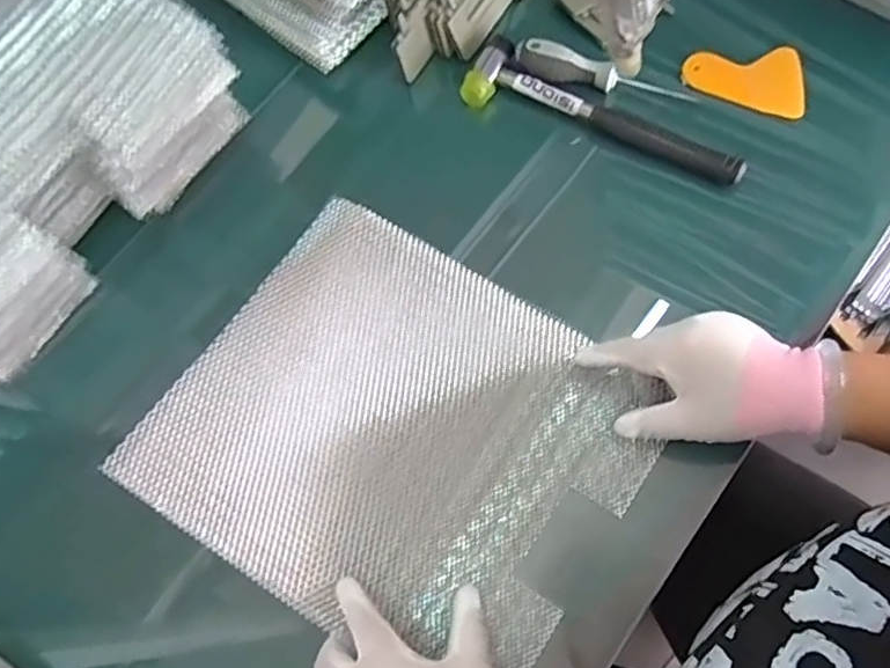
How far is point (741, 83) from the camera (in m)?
0.591
